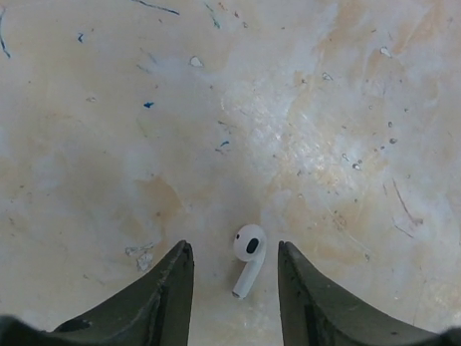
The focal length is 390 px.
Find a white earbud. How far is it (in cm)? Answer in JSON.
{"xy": [247, 259], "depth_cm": 17.0}
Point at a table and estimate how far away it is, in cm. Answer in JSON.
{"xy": [60, 112], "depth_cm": 15.0}
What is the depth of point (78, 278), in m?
0.158
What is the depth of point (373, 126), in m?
0.174
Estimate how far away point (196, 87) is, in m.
0.158
